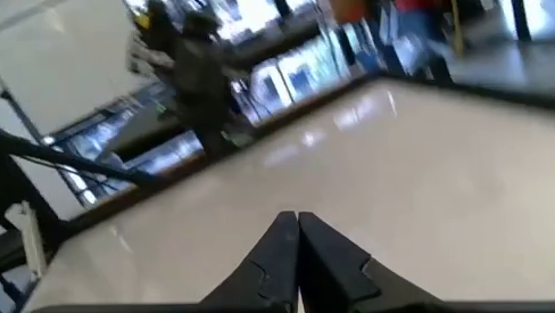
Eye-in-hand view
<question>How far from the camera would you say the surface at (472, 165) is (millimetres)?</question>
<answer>397mm</answer>
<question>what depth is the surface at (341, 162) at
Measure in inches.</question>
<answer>20.8in</answer>
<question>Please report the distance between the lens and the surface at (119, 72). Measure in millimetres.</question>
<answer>3287mm</answer>
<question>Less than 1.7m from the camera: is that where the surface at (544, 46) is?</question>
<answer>nope</answer>
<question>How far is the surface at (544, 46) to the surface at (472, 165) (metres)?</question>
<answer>3.120m</answer>
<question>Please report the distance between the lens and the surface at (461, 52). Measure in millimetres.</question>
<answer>3371mm</answer>
